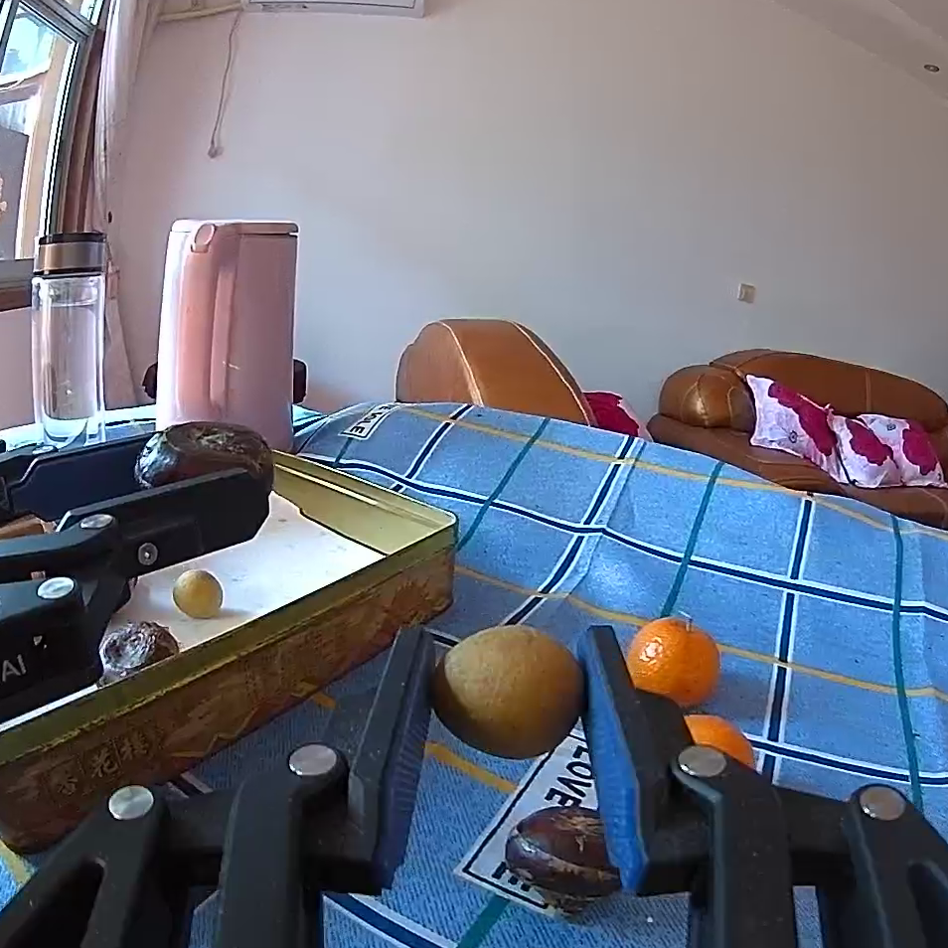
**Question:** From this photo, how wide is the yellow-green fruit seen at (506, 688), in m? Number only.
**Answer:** 0.026

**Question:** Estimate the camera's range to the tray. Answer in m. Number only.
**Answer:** 0.141

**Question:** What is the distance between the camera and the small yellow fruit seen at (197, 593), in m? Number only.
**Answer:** 0.284

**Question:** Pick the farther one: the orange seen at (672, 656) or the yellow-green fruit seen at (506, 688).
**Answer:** orange

